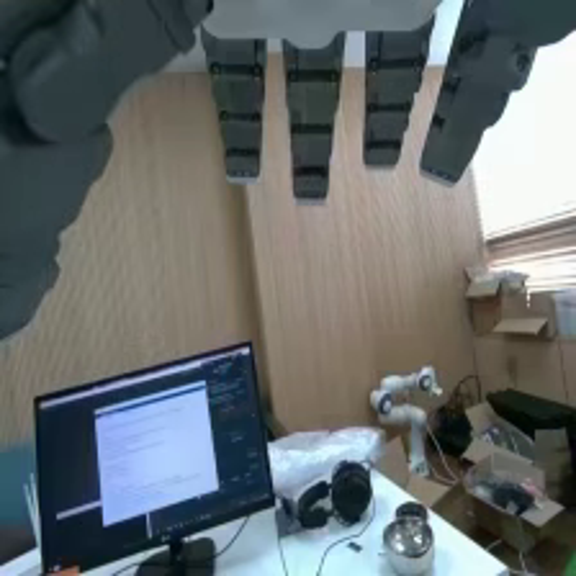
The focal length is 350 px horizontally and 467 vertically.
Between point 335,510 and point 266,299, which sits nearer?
point 335,510

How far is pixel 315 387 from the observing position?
2.62 m

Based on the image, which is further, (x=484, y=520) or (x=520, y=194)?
(x=520, y=194)

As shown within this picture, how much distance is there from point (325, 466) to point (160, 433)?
47.2cm

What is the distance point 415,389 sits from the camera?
9.803 ft

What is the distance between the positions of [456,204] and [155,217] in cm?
264.2

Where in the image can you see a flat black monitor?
(155, 451)

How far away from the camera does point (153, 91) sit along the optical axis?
101.53 inches

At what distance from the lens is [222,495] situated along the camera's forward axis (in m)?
0.89

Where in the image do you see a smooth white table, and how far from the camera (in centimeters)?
[464, 556], 74.5 centimeters

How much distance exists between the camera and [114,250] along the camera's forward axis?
2.44m

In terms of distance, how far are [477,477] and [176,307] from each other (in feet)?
6.89

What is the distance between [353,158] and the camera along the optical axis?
2.96 metres

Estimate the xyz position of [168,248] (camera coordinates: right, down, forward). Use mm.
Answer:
(-895, -210, 2555)

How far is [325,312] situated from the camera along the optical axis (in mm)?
2713

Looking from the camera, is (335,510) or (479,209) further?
(479,209)

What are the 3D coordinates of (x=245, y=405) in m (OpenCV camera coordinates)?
(-0.122, 0.236, 0.932)

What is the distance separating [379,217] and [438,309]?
829 mm

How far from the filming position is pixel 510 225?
10.017 feet
